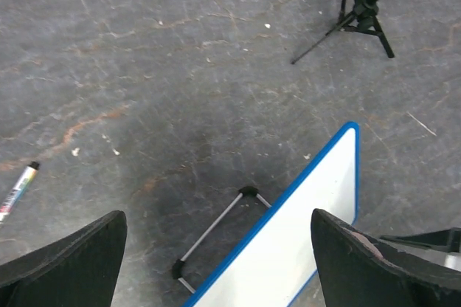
<question>Is it the marker located at (3, 216) or the whiteboard located at (288, 273) that's closer to the gripper fingers?</question>
<answer>whiteboard</answer>
